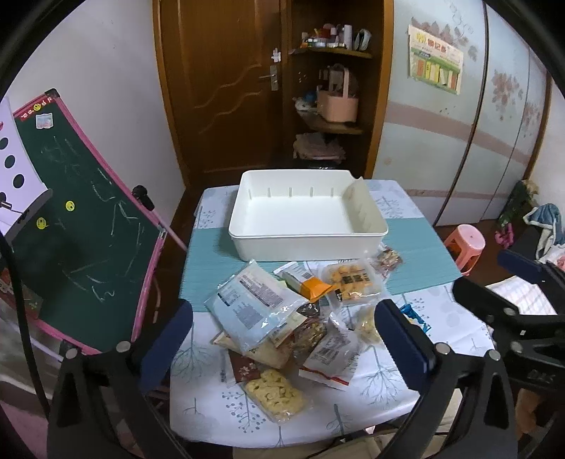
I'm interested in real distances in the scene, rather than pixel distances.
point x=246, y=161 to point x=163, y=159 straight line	65.3 centimetres
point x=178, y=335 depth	8.7 centimetres
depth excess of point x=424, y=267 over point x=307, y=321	9.8 centimetres
